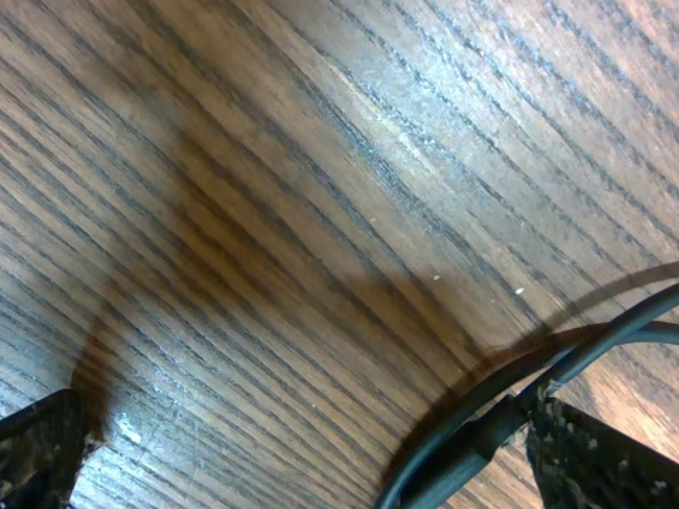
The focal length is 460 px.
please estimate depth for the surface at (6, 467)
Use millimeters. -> 69 mm
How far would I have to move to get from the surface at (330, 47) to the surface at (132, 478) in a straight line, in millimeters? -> 100 mm
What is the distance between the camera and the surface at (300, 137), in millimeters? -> 85 mm
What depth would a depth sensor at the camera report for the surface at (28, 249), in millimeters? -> 83 mm
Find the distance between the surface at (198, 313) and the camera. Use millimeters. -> 92 mm
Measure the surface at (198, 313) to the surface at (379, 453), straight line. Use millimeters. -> 54 mm
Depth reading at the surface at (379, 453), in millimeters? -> 109 mm
